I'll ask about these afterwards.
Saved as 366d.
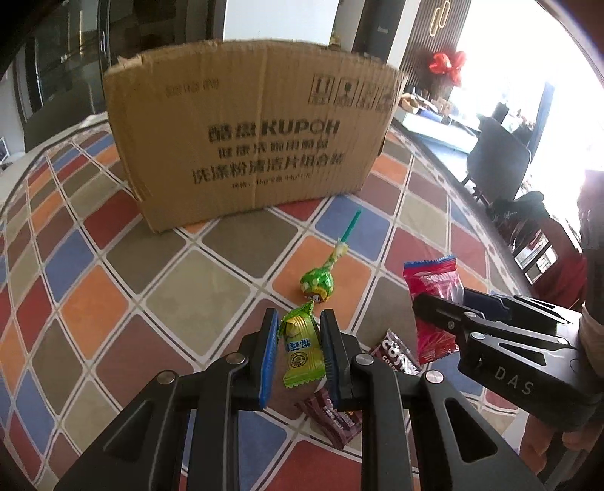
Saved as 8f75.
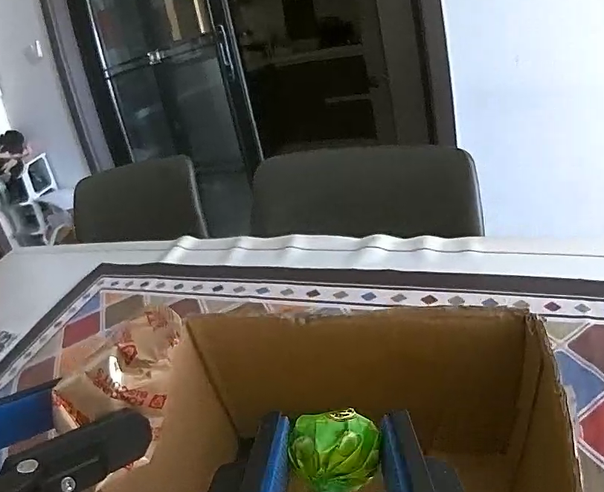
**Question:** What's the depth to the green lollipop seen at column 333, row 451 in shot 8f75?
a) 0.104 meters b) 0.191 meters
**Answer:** a) 0.104 meters

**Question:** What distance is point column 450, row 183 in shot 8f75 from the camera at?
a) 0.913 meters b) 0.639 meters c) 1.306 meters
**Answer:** b) 0.639 meters

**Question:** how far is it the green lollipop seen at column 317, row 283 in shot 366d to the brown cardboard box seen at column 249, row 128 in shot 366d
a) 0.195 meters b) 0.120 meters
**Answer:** b) 0.120 meters

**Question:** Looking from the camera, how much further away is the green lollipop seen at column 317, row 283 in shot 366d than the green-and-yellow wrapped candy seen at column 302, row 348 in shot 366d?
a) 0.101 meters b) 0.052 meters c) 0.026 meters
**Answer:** b) 0.052 meters

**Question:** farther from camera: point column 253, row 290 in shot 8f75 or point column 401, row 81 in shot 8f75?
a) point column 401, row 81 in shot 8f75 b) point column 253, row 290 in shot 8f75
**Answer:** a) point column 401, row 81 in shot 8f75

